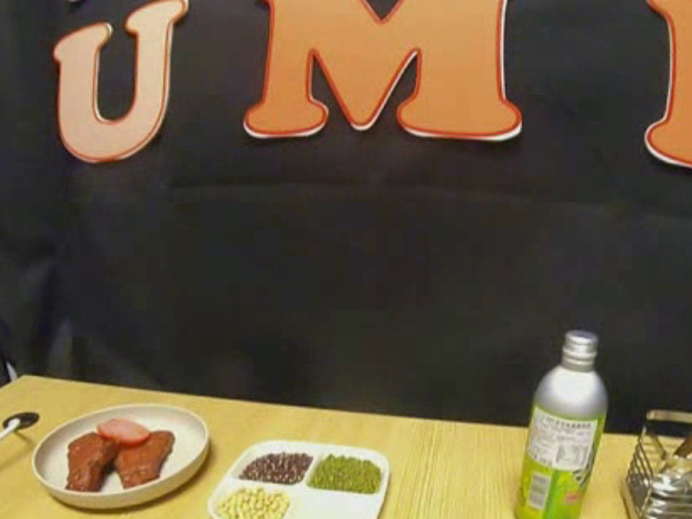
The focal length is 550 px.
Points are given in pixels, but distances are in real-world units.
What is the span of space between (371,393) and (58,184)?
753 mm

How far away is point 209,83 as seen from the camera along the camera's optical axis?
80.9 centimetres

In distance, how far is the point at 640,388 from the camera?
648 mm

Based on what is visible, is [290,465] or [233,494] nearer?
[233,494]

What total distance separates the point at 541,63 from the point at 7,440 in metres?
0.875

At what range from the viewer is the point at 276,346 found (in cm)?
83.5

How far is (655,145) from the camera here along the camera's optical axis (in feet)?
1.997

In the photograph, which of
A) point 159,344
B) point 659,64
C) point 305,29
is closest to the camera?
point 659,64

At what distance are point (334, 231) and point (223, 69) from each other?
346 mm

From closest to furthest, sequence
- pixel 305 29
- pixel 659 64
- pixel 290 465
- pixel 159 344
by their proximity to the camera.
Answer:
pixel 290 465 → pixel 659 64 → pixel 305 29 → pixel 159 344

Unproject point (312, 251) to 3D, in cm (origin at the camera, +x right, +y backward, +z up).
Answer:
(-4.8, -79.0, 1.4)

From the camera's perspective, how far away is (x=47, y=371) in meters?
1.104

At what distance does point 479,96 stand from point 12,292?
1.017 m

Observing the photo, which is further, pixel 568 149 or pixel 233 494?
pixel 568 149

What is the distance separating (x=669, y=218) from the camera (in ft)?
2.014

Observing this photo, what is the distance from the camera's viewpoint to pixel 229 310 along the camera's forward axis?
859 millimetres

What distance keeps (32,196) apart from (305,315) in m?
0.676

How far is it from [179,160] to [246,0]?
31.2cm

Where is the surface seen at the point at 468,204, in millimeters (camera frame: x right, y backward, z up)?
(154, -701, 85)

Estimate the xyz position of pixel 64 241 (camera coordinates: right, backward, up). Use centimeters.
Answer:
(-54.6, -99.4, 7.2)

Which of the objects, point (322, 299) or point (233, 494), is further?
point (322, 299)

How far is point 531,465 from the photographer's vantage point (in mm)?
410

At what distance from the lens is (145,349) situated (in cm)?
95.3
